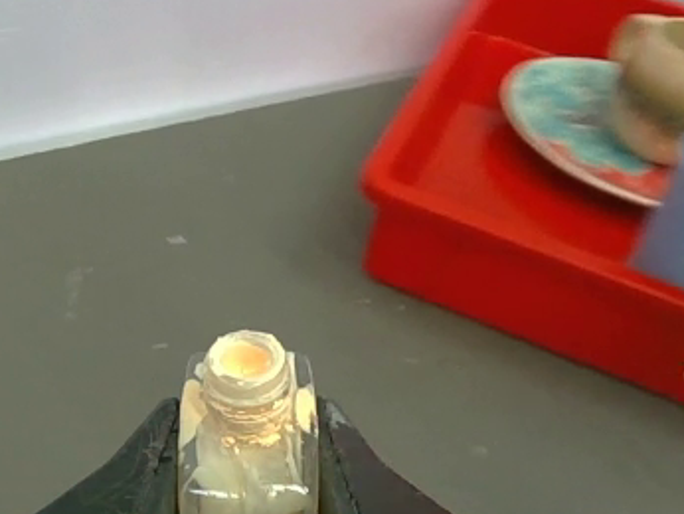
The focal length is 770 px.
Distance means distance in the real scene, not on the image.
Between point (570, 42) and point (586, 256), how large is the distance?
1.380ft

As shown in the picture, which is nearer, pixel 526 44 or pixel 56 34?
pixel 56 34

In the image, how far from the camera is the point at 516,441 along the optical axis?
422 millimetres

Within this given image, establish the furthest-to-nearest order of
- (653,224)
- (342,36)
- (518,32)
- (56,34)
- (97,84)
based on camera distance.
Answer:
1. (518,32)
2. (342,36)
3. (97,84)
4. (56,34)
5. (653,224)

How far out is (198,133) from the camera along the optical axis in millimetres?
578

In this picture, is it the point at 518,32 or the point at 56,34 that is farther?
the point at 518,32

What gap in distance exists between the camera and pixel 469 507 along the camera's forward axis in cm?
38.3

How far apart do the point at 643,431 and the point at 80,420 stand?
0.309 m

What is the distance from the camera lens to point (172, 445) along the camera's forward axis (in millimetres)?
114

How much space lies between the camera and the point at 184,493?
0.351 feet

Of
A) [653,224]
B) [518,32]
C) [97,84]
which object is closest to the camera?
[653,224]

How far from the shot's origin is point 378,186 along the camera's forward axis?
0.435m

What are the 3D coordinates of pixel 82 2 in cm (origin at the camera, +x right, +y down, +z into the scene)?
(-17.6, -17.2, 51.7)

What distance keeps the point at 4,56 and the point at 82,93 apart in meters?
0.066

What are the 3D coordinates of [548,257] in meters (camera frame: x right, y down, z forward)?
(0.107, 0.001, 0.422)

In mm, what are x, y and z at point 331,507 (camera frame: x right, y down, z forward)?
(-1, 32, 98)

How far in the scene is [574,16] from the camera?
770 millimetres

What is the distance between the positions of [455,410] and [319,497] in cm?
32.8

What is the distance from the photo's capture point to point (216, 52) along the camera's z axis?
615 millimetres

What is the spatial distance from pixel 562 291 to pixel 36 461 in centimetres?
29.1

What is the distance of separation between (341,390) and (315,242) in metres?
0.123

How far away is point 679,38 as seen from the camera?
2.090 ft

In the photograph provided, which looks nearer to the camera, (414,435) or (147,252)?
(414,435)
